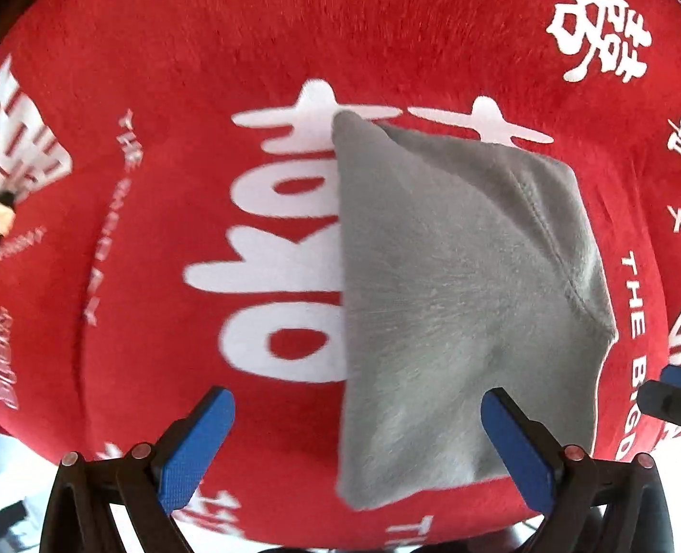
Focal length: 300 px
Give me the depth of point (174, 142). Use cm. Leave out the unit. 26.9
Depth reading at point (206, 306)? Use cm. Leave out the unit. 20.7
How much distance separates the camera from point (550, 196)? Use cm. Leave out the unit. 16.6
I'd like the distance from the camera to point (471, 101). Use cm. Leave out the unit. 25.4
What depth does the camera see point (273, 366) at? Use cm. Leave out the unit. 19.0
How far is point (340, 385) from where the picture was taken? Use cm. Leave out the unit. 18.6
